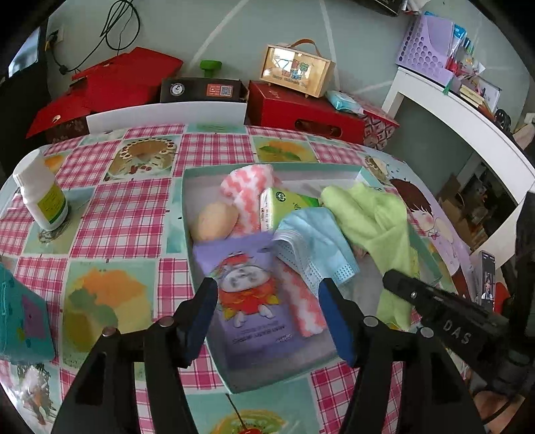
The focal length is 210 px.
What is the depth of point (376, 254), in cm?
16.0
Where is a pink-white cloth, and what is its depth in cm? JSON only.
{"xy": [247, 190], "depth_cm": 20.5}
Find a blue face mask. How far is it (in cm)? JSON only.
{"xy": [314, 247], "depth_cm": 16.9}
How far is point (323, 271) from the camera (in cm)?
16.6
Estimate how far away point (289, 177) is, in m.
0.29
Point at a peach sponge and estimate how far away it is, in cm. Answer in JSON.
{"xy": [214, 222], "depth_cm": 18.0}
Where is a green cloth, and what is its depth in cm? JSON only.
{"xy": [375, 217], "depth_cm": 18.7}
